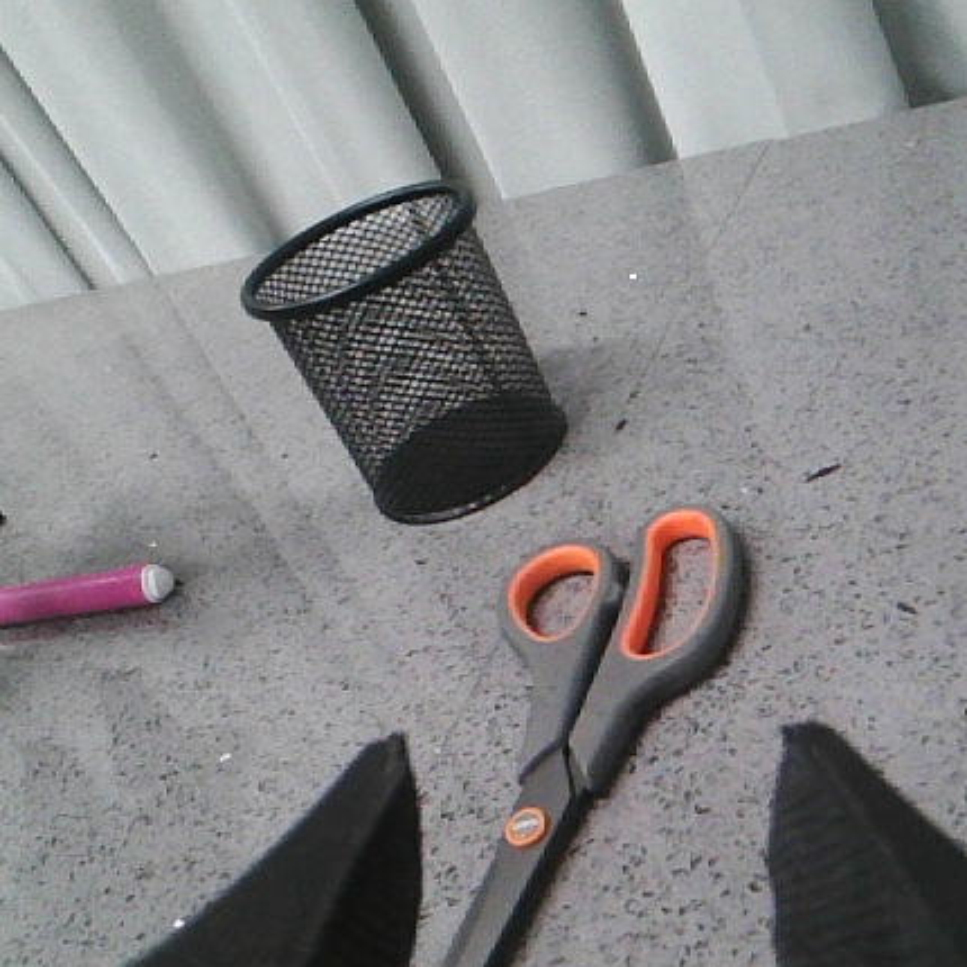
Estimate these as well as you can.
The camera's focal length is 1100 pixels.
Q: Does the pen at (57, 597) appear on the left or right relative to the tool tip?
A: left
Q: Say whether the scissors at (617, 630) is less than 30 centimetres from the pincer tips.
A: yes
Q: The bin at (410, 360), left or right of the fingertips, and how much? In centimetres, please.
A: left 6 centimetres
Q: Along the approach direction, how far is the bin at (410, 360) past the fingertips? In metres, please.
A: ~0.28 metres
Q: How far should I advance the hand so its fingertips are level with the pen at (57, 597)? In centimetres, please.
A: ~31 centimetres
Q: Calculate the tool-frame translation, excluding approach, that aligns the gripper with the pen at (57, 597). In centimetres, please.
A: left 21 centimetres / down 12 centimetres
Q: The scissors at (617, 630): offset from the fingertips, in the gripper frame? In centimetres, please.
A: right 1 centimetre / down 7 centimetres / forward 18 centimetres
